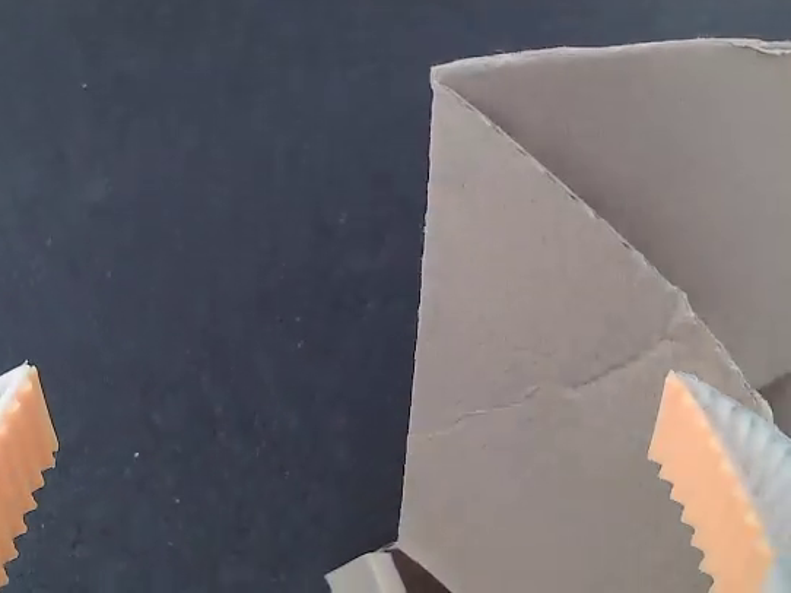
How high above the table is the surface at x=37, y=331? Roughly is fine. Its height is 0 centimeters.
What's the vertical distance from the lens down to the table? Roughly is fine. It's 28 centimeters up.
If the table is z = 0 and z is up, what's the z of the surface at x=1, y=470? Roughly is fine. It's 17 centimeters up.
